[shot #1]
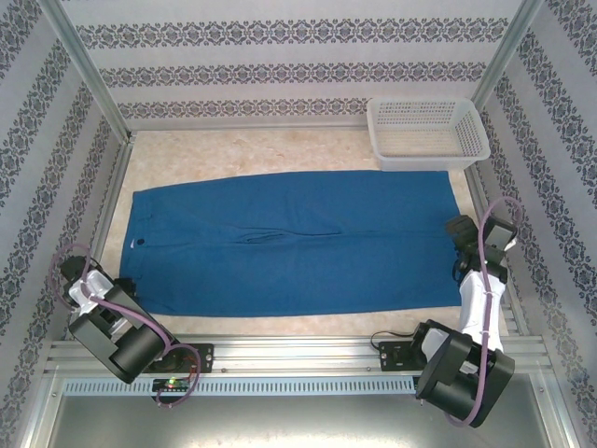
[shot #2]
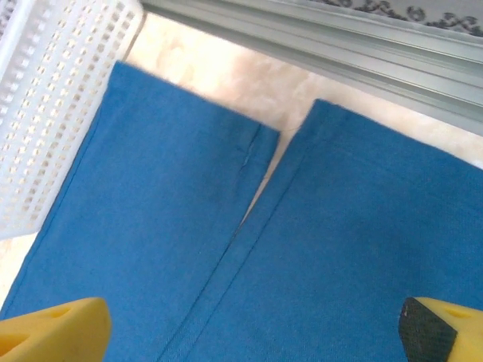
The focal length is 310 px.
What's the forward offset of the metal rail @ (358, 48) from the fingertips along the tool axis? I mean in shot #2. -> Approx. 159 mm.
